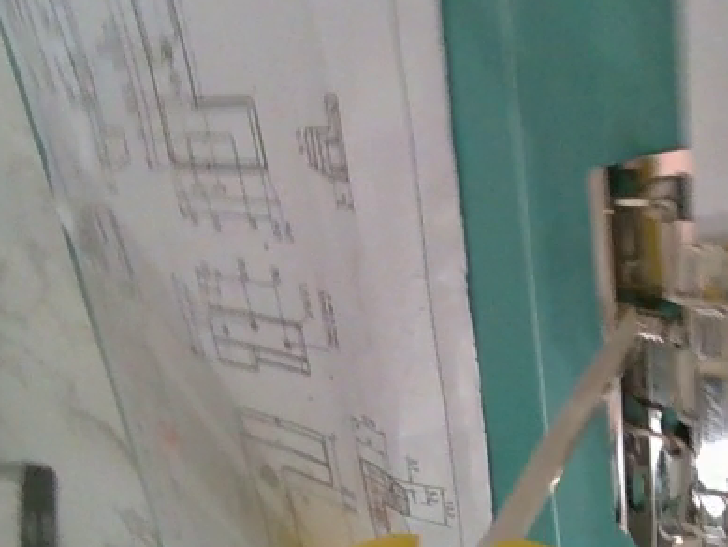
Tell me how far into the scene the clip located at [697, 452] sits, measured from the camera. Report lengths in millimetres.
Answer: 146 millimetres
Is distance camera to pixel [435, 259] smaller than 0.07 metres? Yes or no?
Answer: No
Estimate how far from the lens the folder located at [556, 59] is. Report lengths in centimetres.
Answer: 14.1 centimetres
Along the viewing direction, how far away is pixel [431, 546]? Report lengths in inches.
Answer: 8.7 inches
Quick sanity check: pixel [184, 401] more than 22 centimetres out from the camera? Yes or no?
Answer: Yes
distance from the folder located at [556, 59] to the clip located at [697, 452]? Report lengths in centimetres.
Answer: 8.6 centimetres
